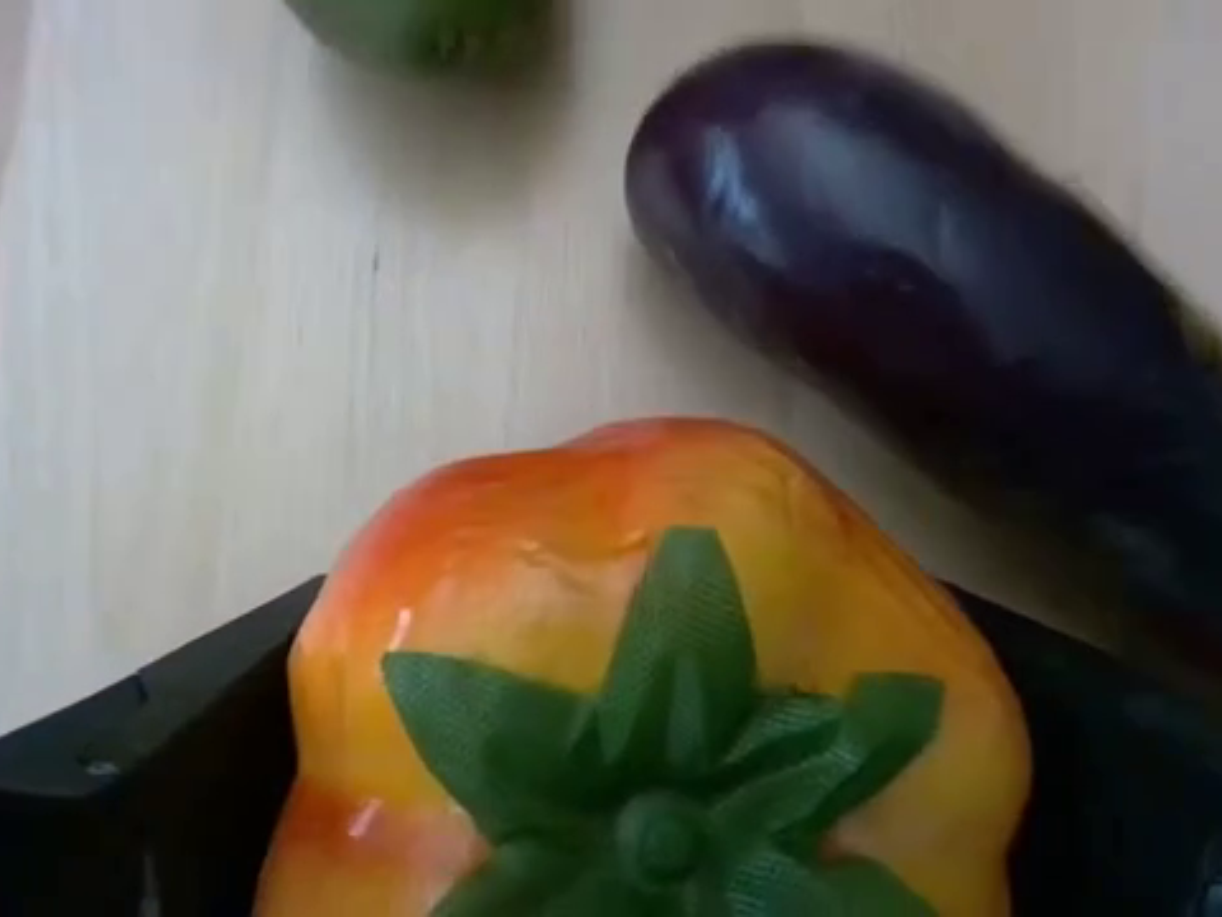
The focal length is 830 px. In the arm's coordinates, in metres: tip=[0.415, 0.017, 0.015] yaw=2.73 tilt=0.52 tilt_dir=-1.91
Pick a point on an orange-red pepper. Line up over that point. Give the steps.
Orange-red pepper: pixel (658, 689)
Going straight down, the gripper lands at: (635, 611)
Gap right in the image ≈ 0.000 m
Gap up in the image ≈ -0.007 m
Image right, in the arm's axes = (cos(yaw), sin(yaw)) = (cos(2.73), sin(2.73)) = (-0.916, 0.400)
Image up, in the arm's axes = (-sin(yaw), cos(yaw)) = (-0.400, -0.916)
Move = gap right * image right + gap up * image up = 0.000 * (-0.916, 0.400) + (-0.007) * (-0.400, -0.916) = (0.003, 0.006) m
Goal = tip + move = (0.415, 0.017) + (0.003, 0.006) = (0.418, 0.023) m
Length of the move = sqrt(0.003^2 + 0.006^2) = 0.007 m
Lined up before the move (within 0.02 m)? 0.007 < 0.02, so yes
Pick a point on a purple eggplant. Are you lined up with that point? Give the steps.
Purple eggplant: pixel (961, 281)
Going straight down, the gripper lands at: (635, 611)
Gap right in the image ≈ 0.040 m
Gap up in the image ≈ 0.040 m
Image right, in the arm's axes = (cos(yaw), sin(yaw)) = (cos(2.73), sin(2.73)) = (-0.916, 0.400)
Image up, in the arm's axes = (-sin(yaw), cos(yaw)) = (-0.400, -0.916)
Move = gap right * image right + gap up * image up = 0.040 * (-0.916, 0.400) + 0.040 * (-0.400, -0.916) = (-0.053, -0.021) m
Goal = tip + move = (0.415, 0.017) + (-0.053, -0.021) = (0.362, -0.004) m
Length of the move = sqrt((-0.053)^2 + (-0.021)^2) = 0.057 m
Lined up (within 0.02 m)? 0.057 >= 0.02, so no
